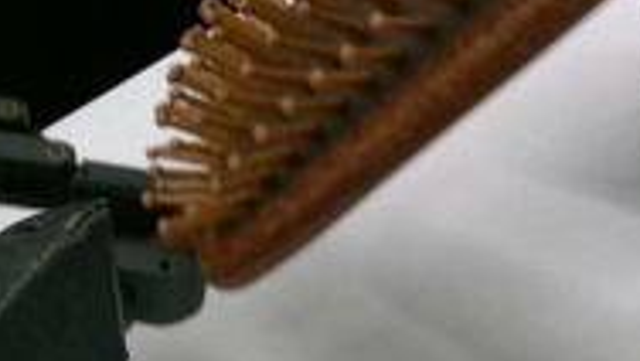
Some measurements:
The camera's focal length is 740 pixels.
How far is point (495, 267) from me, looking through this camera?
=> 9.6 inches
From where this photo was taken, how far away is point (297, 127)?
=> 5.8 inches
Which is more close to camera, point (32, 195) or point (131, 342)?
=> point (32, 195)
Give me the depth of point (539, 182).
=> 10.6 inches
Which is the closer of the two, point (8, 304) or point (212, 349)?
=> point (8, 304)
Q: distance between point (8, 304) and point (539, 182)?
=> 8.9 inches
